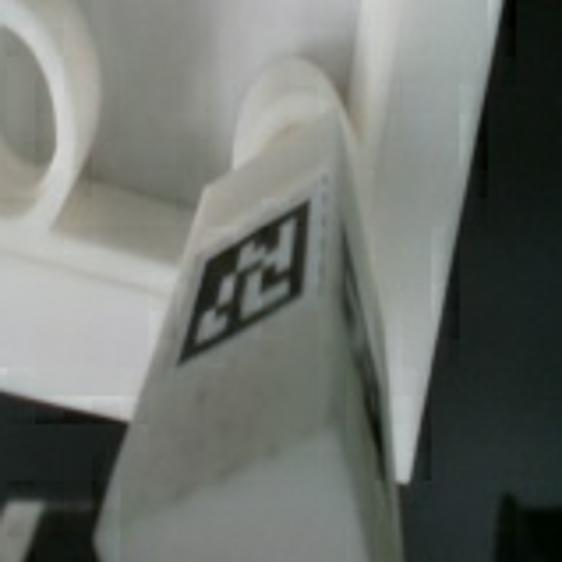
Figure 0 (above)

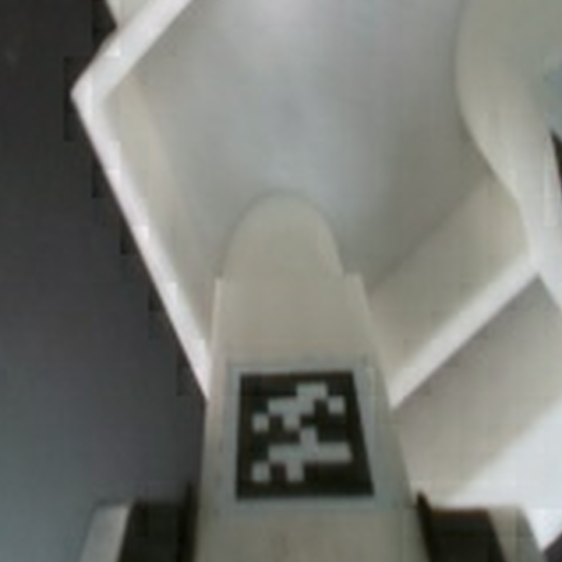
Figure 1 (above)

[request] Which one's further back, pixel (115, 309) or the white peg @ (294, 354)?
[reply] Pixel (115, 309)
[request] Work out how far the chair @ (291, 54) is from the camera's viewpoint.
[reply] ~136 mm
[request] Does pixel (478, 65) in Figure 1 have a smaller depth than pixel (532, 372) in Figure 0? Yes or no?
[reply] Yes
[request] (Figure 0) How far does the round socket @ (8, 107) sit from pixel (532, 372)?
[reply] ~160 mm
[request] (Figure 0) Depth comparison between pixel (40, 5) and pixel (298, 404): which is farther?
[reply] Pixel (40, 5)
